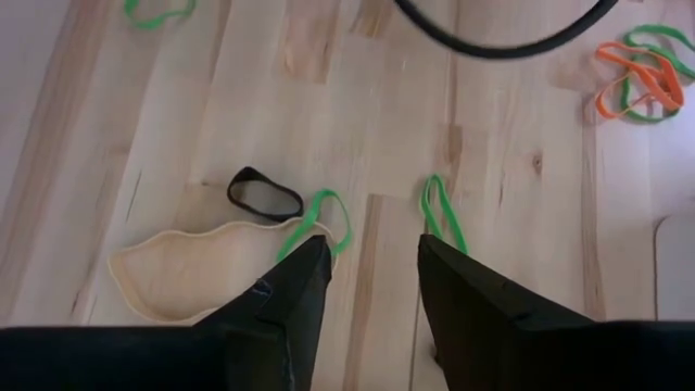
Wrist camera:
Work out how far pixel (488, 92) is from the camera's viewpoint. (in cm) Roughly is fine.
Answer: 28
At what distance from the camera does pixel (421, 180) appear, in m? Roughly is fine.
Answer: 0.26
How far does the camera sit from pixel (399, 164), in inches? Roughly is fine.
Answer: 10
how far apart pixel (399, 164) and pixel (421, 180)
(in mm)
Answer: 21
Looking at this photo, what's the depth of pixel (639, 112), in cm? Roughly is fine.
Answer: 28
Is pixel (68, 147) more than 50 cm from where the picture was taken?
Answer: No.
